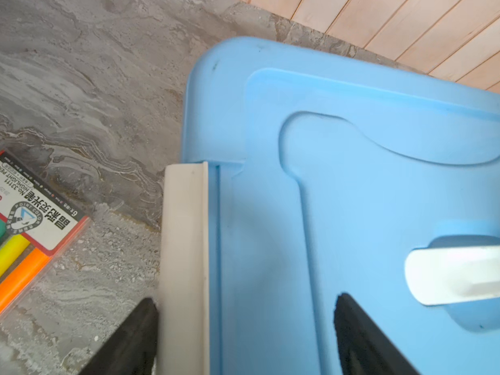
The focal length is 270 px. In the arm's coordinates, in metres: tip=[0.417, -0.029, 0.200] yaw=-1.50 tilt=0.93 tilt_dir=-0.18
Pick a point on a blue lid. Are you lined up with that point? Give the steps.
Blue lid: pixel (368, 162)
Going straight down, the gripper lands at: (234, 310)
Error right in the image ≈ 0.074 m
Error up in the image ≈ 0.066 m
Image right, in the arm's axes = (cos(yaw), sin(yaw)) = (cos(-1.50), sin(-1.50)) = (0.071, -0.997)
Image up, in the arm's axes = (-sin(yaw), cos(yaw)) = (0.997, 0.071)
Move = error right × image right + error up × image up = 0.074 × (0.071, -0.997) + 0.066 × (0.997, 0.071) = (0.071, -0.069) m
New position = tip + move = (0.417, -0.029) + (0.071, -0.069) = (0.488, -0.098) m
Distance to move = √(0.071² + (-0.069)²) = 0.099 m
Lined up (within 0.02 m)? 0.099 ≥ 0.02, so no
